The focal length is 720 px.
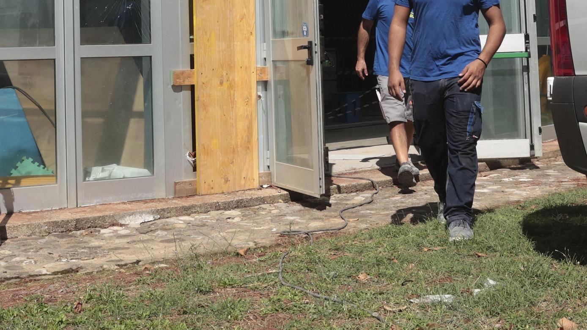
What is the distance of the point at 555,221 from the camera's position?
5.09 metres

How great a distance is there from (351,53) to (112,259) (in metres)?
13.7

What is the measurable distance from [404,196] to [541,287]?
124 inches

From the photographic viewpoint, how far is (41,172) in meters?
5.90

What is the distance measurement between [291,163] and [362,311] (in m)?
3.24

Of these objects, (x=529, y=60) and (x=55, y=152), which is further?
(x=529, y=60)

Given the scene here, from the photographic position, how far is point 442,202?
17.2ft

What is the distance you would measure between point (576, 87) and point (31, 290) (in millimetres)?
3160

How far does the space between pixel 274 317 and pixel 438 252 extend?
1.38 meters

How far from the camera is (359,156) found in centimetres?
892

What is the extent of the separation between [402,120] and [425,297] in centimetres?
369

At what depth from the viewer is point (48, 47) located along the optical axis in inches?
227

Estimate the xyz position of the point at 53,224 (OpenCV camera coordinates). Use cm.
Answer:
(-181, 45, 543)

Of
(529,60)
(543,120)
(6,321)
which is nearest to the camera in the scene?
(6,321)

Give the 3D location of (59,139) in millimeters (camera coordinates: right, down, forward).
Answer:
(-1905, -205, 5879)

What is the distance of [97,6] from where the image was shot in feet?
19.6

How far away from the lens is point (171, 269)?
4.33 metres

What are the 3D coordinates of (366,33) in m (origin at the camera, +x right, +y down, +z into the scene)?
(0.74, -1.32, 7.23)

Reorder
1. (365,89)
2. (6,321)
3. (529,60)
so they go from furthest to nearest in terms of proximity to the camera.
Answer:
1. (365,89)
2. (529,60)
3. (6,321)

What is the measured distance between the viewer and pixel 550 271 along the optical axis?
3.81 meters

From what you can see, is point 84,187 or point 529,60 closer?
point 84,187

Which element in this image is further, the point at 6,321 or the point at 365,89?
the point at 365,89

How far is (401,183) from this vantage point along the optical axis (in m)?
6.96
